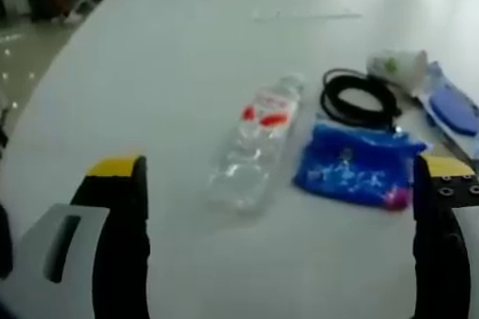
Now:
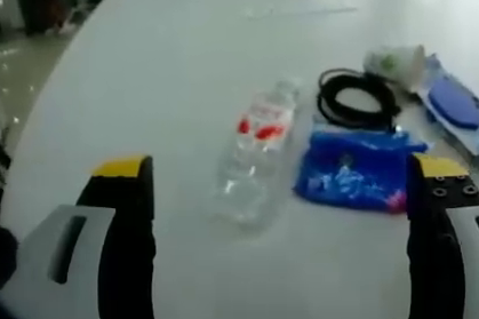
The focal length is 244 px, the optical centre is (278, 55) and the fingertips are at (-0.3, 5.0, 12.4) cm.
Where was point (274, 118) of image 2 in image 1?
[279, 107]
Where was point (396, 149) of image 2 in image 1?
[395, 147]
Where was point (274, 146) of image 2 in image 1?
[278, 135]
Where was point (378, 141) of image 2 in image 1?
[379, 138]
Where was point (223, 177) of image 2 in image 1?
[225, 162]
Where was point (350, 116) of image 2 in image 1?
[352, 114]
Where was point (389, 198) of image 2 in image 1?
[386, 194]
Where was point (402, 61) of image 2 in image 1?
[405, 65]
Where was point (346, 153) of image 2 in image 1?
[347, 148]
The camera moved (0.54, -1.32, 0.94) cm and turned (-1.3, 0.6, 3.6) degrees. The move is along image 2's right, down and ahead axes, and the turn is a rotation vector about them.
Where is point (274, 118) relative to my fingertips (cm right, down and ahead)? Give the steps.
Same point in image 1: (279, 107)
Lens distortion: small
Corrected for the turn = (279, 107) rotated by (1.3, -0.6, -3.6) degrees = (280, 101)
Parallax in y = 101 - 118 = -17 px
Pixels from centre = 101 - 55 = 46 px
Depth = (focal length * move down - pixels from centre * move ahead) / parallax = (244 * (-1.32) - 46 * 0.94) / (-17) = (-322.08 - 43.24) / (-17) = -365.32 / (-17) = 21.5 cm
Right of the camera = (x - centre x) * depth / focal length = (274 - 278) * 21.5 / 244 = -0.4 cm
Down from the camera = (y - centre y) * depth / focal length = (118 - 55) * 21.5 / 244 = 5.6 cm
Offset = (right, down, depth) - fingertips = (-0.4, 5.6, 21.5) - (-0.3, 5.0, 12.4) = (-0.1, 0.6, 9.1) cm
Is that point where the fingertips would close? no
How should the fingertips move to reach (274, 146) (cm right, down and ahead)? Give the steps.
Same point in image 1: (278, 135)
Lens distortion: too large to triangulate
Depth ≈ 20.0 cm
Right of the camera ≈ -0.3 cm
Down from the camera ≈ 7.9 cm
Offset = (right, down, depth) - fingertips = (-0.3, 7.9, 20.0) - (-0.3, 5.0, 12.4) = (0.0, 2.9, 7.6) cm
Is that point where the fingertips would close? no
